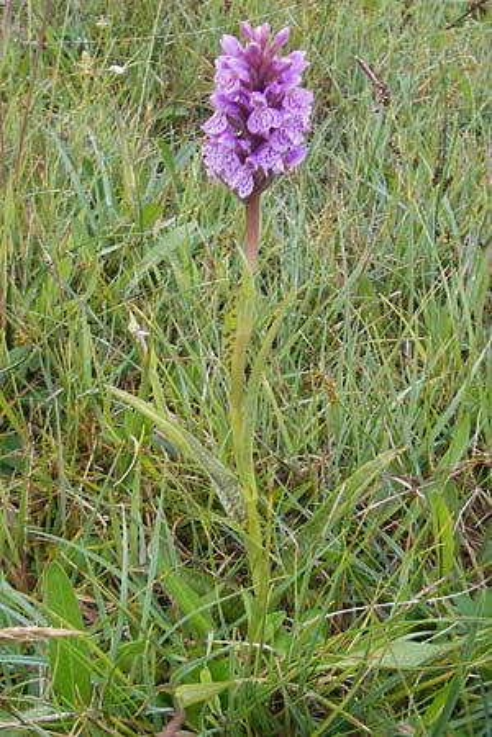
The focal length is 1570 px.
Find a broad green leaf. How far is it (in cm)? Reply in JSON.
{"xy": [68, 647], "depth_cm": 57.0}
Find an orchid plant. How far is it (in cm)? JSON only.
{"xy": [245, 166], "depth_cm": 58.2}
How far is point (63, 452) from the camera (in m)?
0.684
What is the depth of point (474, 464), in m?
0.670
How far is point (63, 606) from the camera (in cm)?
59.0
